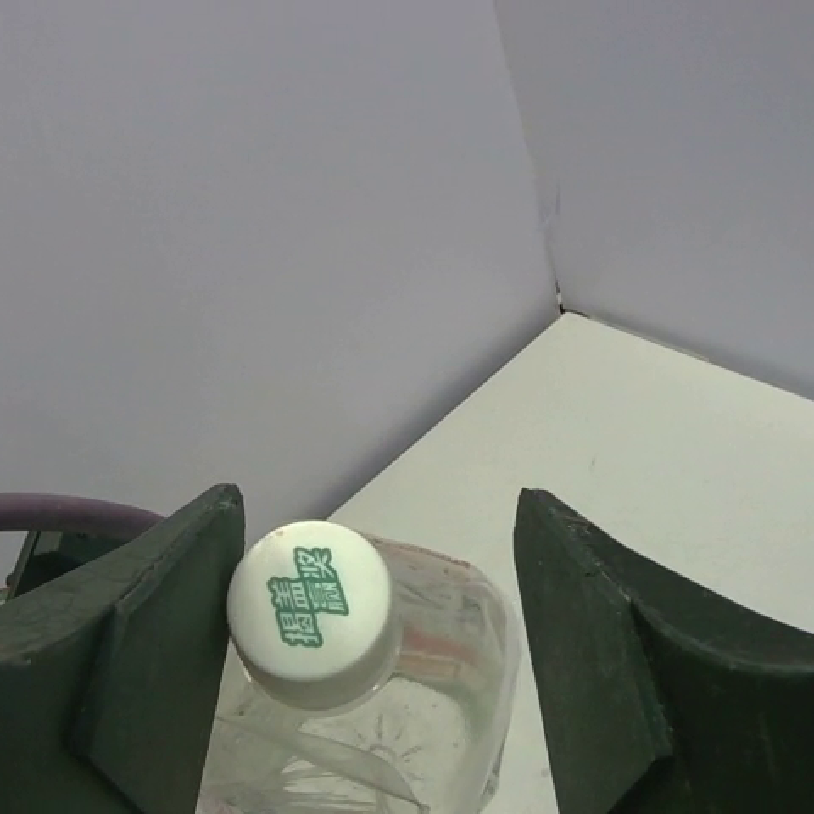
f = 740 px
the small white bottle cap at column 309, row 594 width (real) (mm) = 26
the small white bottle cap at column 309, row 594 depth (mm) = 119
